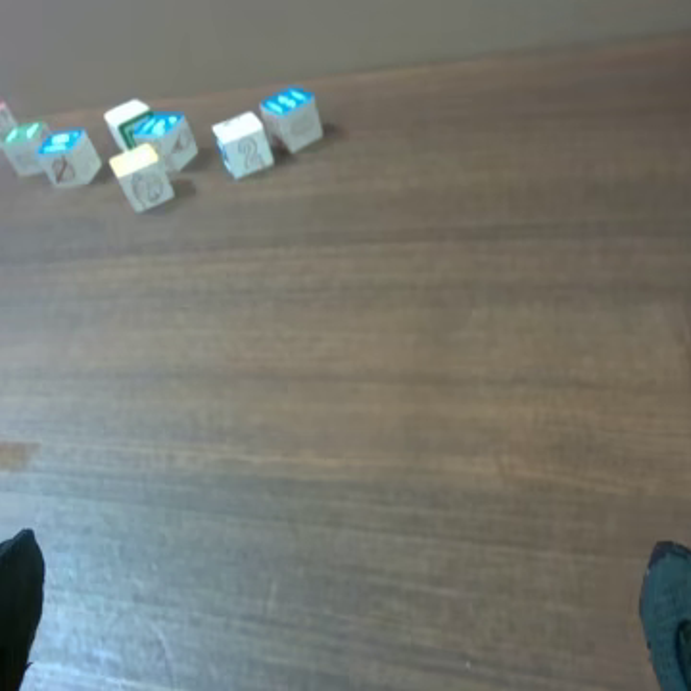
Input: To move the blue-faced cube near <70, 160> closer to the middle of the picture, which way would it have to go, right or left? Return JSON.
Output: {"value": "right"}
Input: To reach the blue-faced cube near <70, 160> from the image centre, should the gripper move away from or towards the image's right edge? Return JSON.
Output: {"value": "away from"}
